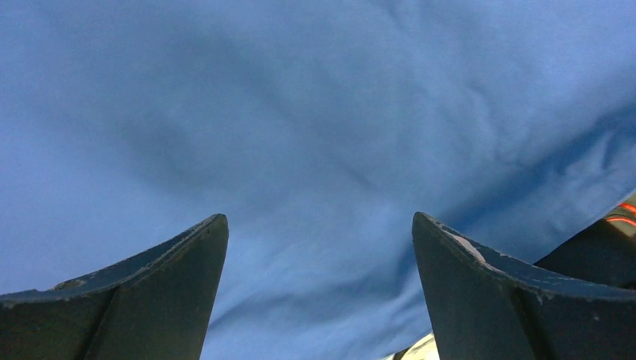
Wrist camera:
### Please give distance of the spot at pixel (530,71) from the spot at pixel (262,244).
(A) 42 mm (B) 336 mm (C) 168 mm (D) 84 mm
(C)

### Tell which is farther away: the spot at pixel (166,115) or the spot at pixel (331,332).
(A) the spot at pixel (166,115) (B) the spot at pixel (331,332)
(B)

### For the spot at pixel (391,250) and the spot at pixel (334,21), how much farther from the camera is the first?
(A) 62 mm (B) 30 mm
(A)

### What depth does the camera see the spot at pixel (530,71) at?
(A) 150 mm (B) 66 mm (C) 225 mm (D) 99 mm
(A)

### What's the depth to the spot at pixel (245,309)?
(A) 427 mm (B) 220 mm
(B)

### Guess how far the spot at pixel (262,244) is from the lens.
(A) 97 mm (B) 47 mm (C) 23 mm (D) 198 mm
(D)

